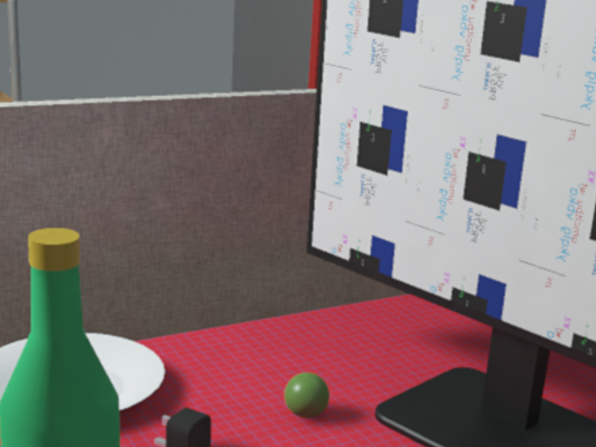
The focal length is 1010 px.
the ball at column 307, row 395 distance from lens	100 cm
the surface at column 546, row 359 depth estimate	99 cm
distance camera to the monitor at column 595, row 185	88 cm
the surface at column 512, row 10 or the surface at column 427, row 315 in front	the surface at column 512, row 10
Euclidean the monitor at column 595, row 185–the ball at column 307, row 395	35 cm
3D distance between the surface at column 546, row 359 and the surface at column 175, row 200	56 cm
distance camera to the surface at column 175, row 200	134 cm
